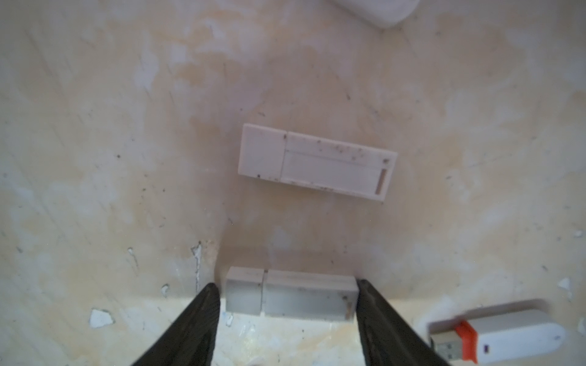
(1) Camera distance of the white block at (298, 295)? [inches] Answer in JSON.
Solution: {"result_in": 3.5}
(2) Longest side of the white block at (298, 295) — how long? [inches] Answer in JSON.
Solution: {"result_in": 1.6}
